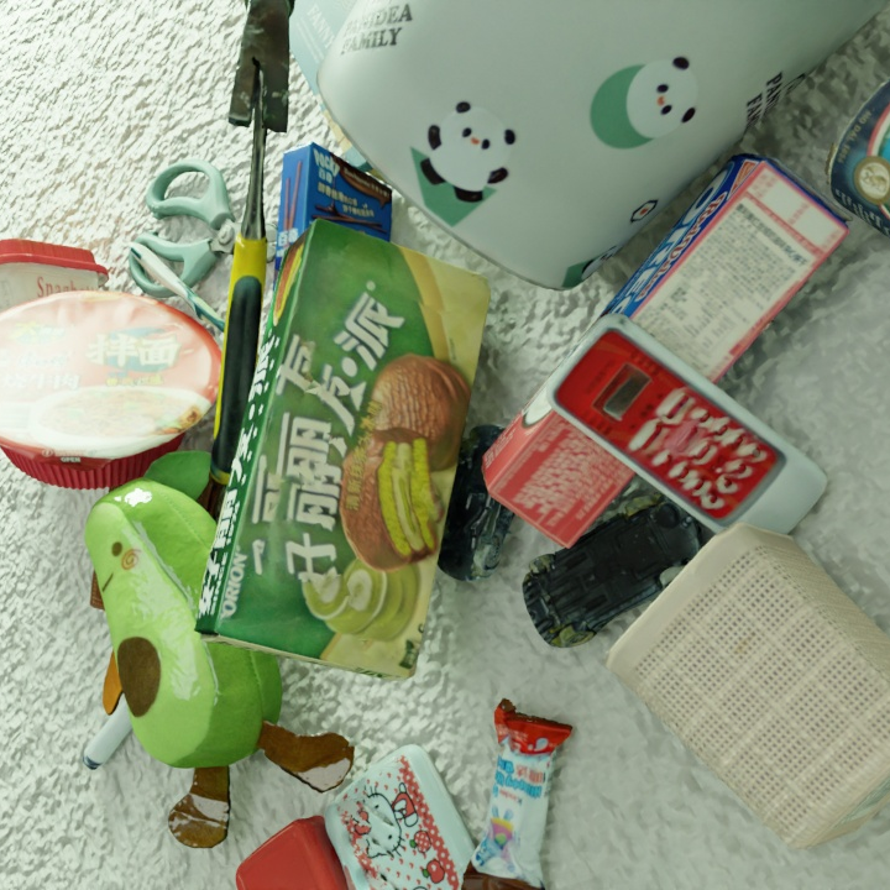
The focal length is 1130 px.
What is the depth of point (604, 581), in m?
0.572
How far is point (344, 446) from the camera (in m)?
0.609
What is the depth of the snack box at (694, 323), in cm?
56.9
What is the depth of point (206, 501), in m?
0.812
